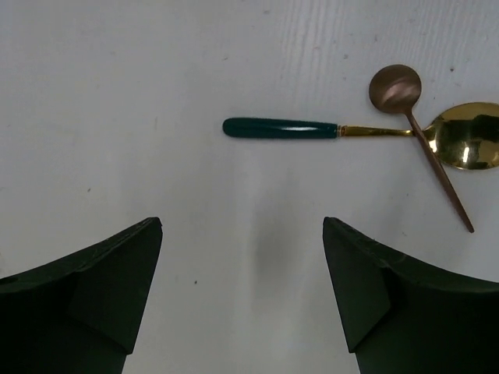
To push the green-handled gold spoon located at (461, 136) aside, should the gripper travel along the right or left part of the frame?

right

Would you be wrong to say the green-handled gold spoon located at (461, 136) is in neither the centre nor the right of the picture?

yes

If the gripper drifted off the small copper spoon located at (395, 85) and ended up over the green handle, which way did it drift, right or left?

left

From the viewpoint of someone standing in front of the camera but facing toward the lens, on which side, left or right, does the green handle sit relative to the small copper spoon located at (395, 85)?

right

